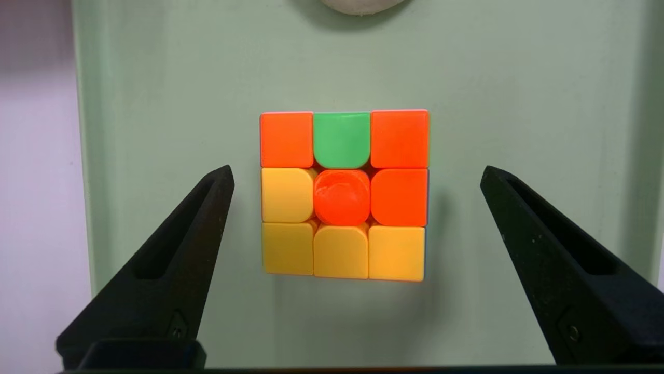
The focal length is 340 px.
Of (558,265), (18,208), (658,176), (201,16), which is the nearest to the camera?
(558,265)

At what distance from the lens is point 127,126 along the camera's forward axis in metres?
0.182

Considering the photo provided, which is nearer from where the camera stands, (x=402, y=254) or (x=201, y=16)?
(x=402, y=254)

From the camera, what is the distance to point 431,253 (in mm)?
164

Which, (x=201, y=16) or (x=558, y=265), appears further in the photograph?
(x=201, y=16)

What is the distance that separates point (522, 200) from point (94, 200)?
0.671 ft

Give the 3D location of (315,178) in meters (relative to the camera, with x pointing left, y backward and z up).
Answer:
(0.005, -0.114, 0.004)

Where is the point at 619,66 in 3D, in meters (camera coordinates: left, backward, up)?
(-0.125, -0.143, 0.053)

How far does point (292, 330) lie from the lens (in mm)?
178

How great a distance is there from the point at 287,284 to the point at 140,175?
0.101 meters

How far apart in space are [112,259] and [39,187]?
0.218ft

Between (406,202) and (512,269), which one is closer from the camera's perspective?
(406,202)

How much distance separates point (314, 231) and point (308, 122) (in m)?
0.037

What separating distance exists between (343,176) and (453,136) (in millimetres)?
74

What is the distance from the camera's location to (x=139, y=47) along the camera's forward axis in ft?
0.579

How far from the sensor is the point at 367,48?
0.159 metres

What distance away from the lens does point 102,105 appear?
181mm

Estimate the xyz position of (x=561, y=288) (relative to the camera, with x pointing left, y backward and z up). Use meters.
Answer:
(-0.055, -0.080, -0.024)

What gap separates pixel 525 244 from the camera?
0.313 feet

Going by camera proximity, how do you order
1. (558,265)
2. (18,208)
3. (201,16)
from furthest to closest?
(18,208) > (201,16) > (558,265)

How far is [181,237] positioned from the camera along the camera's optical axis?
90 millimetres

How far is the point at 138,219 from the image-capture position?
18.6 cm

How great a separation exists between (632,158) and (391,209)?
0.119 m
